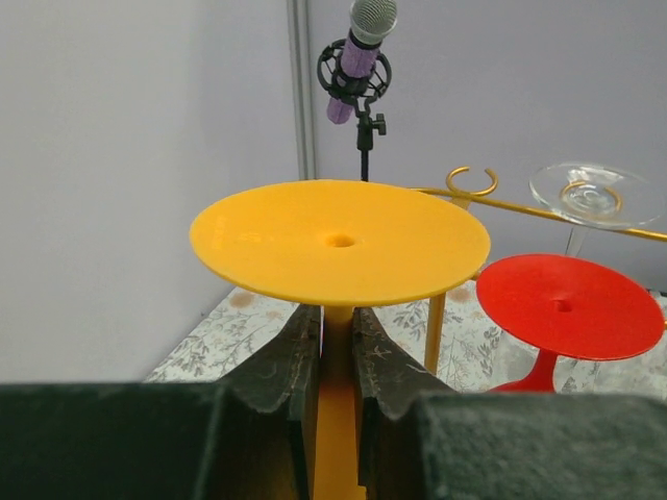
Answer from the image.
Query: Depth check: is the spot at x=261, y=125 in front of the spot at x=40, y=265 from the camera's point of view? Return a boolean.
Result: false
Query: When you look at this picture and think about how far things are from the camera, which would you say is nearer, the spot at x=552, y=249 or the spot at x=193, y=206?
Result: the spot at x=193, y=206
Query: depth of the spot at x=64, y=341
Result: 48.1 cm
Query: Camera-to-spot at x=69, y=198 range?
Result: 45.4 cm
Query: what depth is the spot at x=311, y=105 at
Result: 86.7 cm
